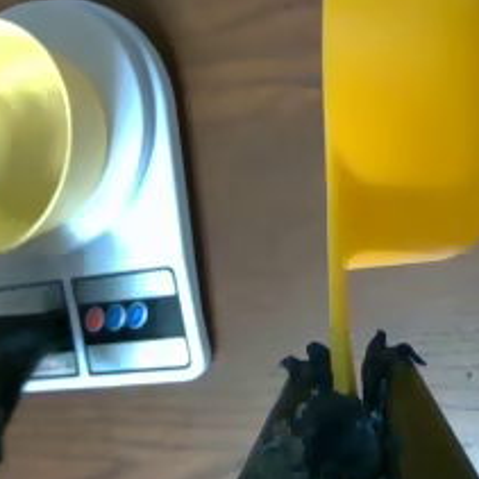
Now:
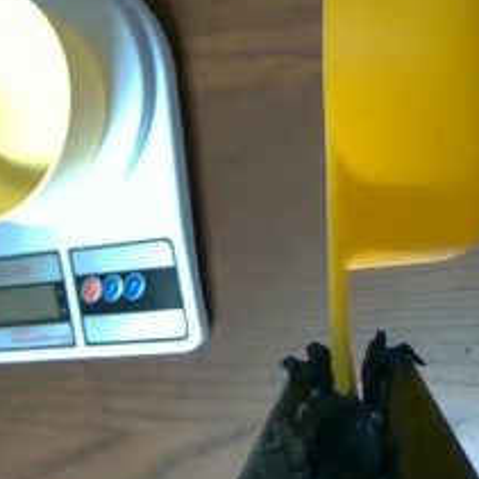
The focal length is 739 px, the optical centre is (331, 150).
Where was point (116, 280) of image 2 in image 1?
[119, 309]
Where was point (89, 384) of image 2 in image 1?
[93, 415]
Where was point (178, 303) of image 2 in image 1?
[180, 331]
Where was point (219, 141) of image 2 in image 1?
[219, 169]
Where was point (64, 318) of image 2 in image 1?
[68, 348]
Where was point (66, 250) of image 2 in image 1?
[70, 280]
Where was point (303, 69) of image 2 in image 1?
[301, 97]
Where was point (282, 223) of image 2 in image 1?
[283, 250]
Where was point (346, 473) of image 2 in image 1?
on the gripper
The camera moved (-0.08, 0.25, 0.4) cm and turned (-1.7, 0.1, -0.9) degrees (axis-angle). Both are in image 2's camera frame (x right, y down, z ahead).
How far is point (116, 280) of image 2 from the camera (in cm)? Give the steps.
In image 1: (119, 309)
Lens distortion: small
Without the rotation = (119, 309) rotated by (1.7, -0.1, 0.9) degrees = (117, 283)
Parallax in y = 283 - 280 = 3 px, too small to triangulate
Estimated depth ≈ 39.9 cm
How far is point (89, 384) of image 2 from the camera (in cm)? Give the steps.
In image 1: (93, 415)
Lens distortion: small
Without the rotation = (93, 415) rotated by (1.7, -0.1, 0.9) degrees = (90, 387)
Parallax in y = 387 - 384 = 3 px, too small to triangulate
Estimated depth ≈ 42.6 cm
